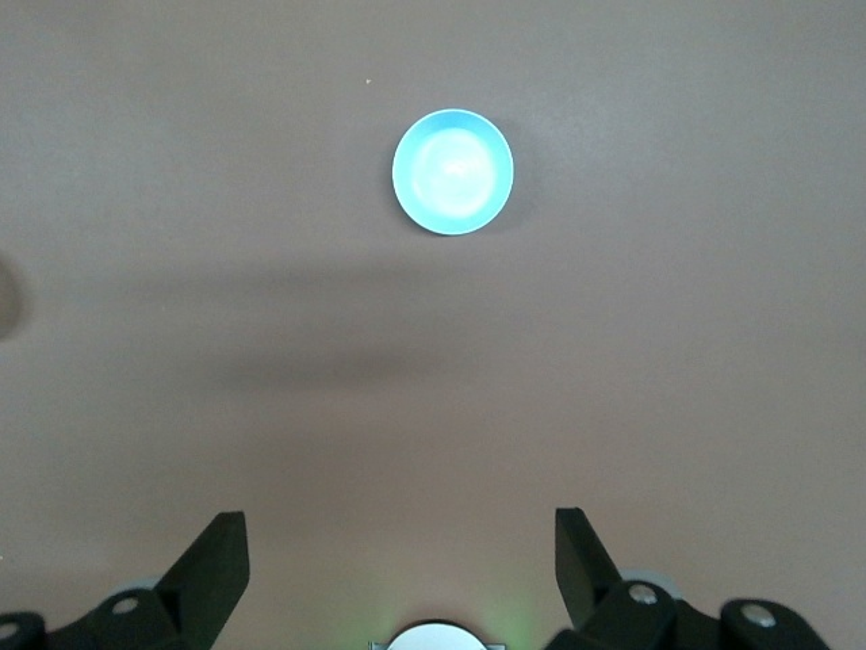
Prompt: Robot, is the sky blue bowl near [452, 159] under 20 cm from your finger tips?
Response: No.

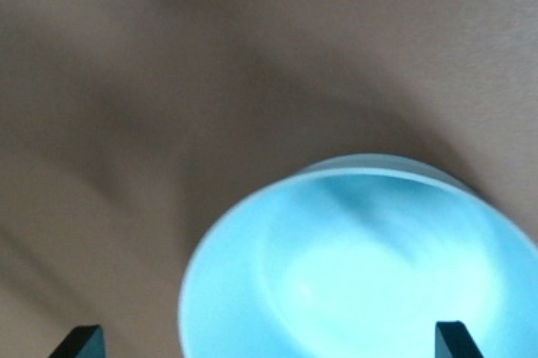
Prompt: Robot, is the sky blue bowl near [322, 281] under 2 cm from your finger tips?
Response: No.

